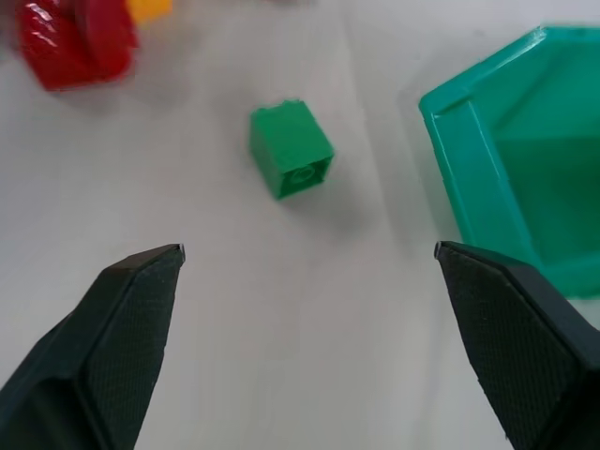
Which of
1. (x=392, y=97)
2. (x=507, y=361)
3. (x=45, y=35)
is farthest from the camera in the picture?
(x=392, y=97)

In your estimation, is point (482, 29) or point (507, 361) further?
point (482, 29)

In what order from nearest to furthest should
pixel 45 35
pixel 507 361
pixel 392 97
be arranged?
pixel 507 361 < pixel 45 35 < pixel 392 97

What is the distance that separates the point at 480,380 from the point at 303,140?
0.452 ft

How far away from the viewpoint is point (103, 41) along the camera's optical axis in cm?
20.0

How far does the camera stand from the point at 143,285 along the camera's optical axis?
0.075 meters

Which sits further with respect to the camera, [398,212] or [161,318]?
[398,212]

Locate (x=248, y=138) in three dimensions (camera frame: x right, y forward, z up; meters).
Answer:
(-0.026, 0.215, 0.049)

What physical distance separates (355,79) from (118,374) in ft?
0.761

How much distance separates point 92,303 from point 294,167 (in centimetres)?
12.9

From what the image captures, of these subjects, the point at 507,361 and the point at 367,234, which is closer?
the point at 507,361

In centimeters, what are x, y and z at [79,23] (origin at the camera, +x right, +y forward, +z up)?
(-11.6, 19.9, 10.8)

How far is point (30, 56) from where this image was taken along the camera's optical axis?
0.638 ft

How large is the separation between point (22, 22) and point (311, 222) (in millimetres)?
184

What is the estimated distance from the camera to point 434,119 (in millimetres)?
213

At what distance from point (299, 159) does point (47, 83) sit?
0.151m

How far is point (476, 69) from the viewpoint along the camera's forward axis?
195mm

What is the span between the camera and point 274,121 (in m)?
0.191

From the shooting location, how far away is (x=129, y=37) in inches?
8.22

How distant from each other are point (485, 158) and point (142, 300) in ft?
0.584

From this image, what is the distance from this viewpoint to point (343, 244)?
0.199 meters

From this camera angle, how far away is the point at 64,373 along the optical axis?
0.054 m

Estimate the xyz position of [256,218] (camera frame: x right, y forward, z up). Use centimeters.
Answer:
(-2.0, 19.8, 0.2)
